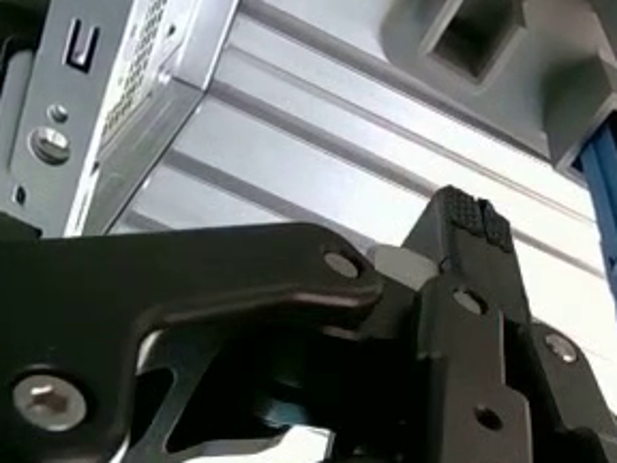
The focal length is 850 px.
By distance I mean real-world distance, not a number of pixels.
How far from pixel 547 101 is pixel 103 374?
306mm

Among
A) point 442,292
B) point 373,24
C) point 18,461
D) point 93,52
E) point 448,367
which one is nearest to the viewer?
point 18,461

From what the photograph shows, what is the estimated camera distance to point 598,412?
111mm

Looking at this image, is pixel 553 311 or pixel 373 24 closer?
pixel 373 24

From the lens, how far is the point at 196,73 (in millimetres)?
367

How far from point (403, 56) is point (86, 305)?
11.31 inches

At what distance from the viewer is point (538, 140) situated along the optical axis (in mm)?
364

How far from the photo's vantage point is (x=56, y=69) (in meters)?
0.195

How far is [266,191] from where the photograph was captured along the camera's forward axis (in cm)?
40.1

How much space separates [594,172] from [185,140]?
184 mm

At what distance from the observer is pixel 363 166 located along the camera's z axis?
15.24 inches

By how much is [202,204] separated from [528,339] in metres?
0.300

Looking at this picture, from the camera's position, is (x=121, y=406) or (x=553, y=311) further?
(x=553, y=311)

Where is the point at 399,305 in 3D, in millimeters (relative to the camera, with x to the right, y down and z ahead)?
(13, 11, 122)

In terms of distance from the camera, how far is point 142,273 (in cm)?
9.7

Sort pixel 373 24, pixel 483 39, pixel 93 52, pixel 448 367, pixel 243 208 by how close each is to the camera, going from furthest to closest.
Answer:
1. pixel 243 208
2. pixel 373 24
3. pixel 483 39
4. pixel 93 52
5. pixel 448 367

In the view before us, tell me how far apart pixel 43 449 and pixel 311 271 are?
48 mm

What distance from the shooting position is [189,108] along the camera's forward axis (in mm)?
356

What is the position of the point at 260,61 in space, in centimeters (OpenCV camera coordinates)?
(-1.9, -7.2, 37.0)

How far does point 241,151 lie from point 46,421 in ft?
1.059

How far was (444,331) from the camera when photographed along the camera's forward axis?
0.110 metres

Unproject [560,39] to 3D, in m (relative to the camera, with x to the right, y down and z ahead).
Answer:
(0.102, -0.077, 0.340)

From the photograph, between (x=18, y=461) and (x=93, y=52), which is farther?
(x=93, y=52)
